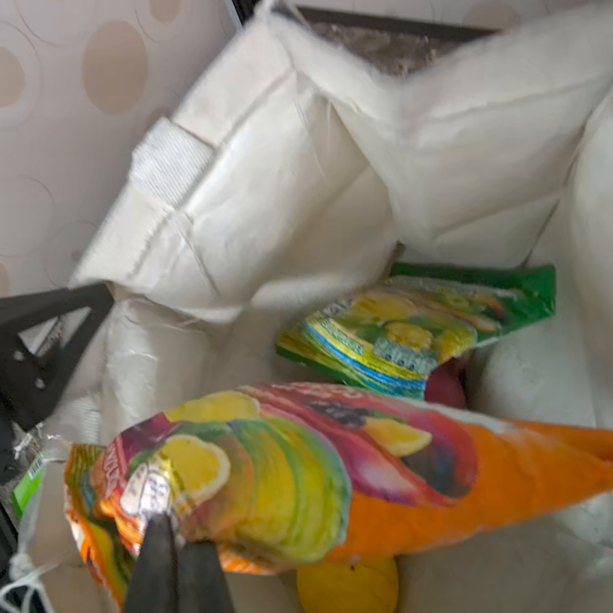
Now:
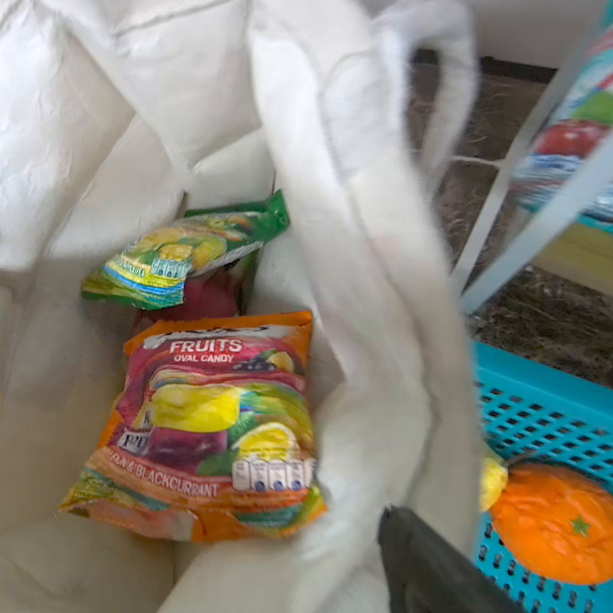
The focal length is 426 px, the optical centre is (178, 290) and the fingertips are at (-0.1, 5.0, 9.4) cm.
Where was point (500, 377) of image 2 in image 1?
out of view
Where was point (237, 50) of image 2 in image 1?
[569, 133]
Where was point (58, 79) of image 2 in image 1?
[303, 148]
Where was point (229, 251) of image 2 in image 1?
[476, 344]
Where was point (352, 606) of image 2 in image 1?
out of view
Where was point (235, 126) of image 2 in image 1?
[512, 201]
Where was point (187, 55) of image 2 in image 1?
[491, 142]
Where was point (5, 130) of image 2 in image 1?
[241, 198]
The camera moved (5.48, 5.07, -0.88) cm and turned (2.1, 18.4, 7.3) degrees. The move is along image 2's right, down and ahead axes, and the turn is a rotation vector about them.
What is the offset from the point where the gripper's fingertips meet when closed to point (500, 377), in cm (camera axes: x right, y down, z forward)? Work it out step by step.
Same point in image 1: out of view, so can't triangulate
Depth ≈ 25.1 cm
Right of the camera ≈ 19.0 cm
Down from the camera ≈ 4.8 cm
Offset = (right, down, depth) - fingertips = (19.0, 4.8, 25.1) - (-0.1, 5.0, 9.4) = (19.1, -0.2, 15.7) cm
Would the fingertips close on that exact spot? no
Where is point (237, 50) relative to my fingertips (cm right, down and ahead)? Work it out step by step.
Same point in image 1: (569, 133)
Lens distortion: small
With the camera's turn undone = (569, 133) rotated by (-2.1, -18.4, -7.3) degrees = (350, 147)
Shift in x = 350 - 237 = 113 px
Pixels from centre = 350 - 178 = 172 px
Depth = (focal length × move right - pixels from centre × move ahead) / shift = (426 × 5.48 - 172 × (-0.88)) / 113 = (2334.48 - (-151.36)) / 113 = 2485.84 / 113 = 22.0 cm
Right of the camera ≈ 3.1 cm
Down from the camera ≈ -11.7 cm
Offset = (right, down, depth) - fingertips = (3.1, -11.7, 22.0) - (-0.1, 5.0, 9.4) = (3.2, -16.7, 12.6) cm
Would the fingertips close on that exact spot? no
